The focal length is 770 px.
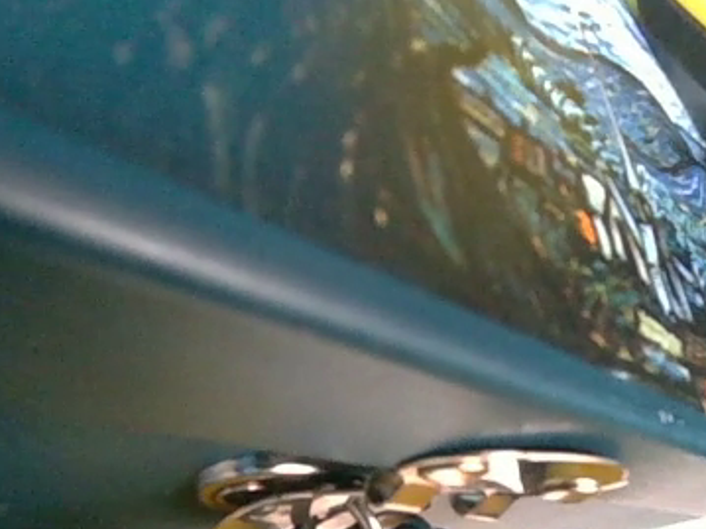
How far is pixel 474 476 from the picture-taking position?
0.232 ft

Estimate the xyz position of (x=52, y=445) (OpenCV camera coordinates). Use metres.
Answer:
(-0.023, 0.014, 0.059)

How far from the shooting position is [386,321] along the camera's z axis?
0.163ft

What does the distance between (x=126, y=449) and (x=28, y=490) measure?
12mm

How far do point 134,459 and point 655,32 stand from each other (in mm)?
86

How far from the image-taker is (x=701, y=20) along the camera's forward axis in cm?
9.8

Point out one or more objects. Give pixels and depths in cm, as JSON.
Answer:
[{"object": "silver hasp", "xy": [451, 478], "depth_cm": 7.0}]

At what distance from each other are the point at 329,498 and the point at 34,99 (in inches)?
1.89

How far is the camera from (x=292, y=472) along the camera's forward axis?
71 mm

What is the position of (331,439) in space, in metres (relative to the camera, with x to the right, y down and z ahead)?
(-0.002, 0.015, 0.064)

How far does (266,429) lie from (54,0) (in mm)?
34

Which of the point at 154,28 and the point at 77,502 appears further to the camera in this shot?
the point at 77,502

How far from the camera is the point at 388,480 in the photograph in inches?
2.84

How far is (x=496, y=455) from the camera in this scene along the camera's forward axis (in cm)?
7.0

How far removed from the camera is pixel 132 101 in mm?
42

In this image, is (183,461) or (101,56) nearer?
(101,56)

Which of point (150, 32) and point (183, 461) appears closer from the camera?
point (150, 32)

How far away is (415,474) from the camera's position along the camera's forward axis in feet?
0.23
